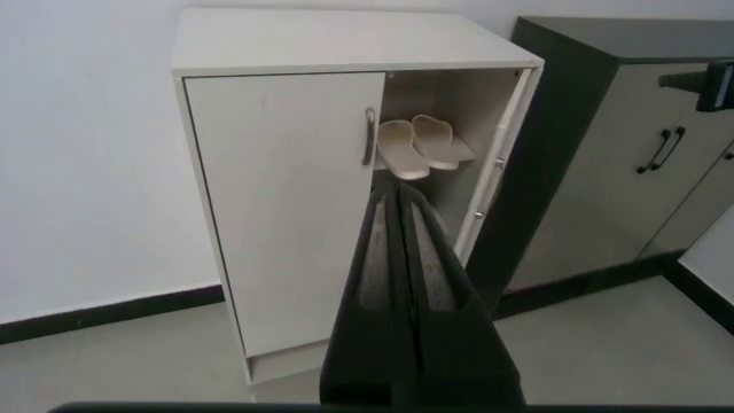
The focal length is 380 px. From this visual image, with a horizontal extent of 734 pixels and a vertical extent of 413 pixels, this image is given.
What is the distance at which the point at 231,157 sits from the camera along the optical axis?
441mm

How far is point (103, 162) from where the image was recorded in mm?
658

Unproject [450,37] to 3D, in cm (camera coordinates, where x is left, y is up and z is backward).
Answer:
(-12.5, 25.3, -54.9)

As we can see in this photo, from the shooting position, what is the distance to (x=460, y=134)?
0.709m

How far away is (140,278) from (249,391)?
13.88 inches

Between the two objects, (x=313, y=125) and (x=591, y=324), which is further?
(x=591, y=324)

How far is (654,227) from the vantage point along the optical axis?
98.2 centimetres

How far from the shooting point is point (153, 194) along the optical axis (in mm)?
725

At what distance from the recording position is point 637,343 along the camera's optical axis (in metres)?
1.016

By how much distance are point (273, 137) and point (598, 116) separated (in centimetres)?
51.9

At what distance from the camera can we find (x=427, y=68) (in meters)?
0.456

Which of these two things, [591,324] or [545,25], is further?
[591,324]

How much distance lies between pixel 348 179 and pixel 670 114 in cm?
62.1

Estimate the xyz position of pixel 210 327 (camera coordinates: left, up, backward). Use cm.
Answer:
(37.3, -28.4, -90.5)

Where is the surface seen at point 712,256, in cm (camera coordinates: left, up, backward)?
(-108.8, -14.5, -116.2)

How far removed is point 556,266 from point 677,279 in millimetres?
671

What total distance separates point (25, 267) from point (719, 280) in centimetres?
182.6

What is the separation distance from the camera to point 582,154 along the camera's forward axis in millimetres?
653

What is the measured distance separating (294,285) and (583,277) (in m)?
0.803

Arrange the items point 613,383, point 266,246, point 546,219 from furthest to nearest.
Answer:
point 613,383 → point 546,219 → point 266,246

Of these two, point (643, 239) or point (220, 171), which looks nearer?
point (220, 171)

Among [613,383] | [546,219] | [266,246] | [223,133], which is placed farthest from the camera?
[613,383]

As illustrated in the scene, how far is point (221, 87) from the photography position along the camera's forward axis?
390 millimetres
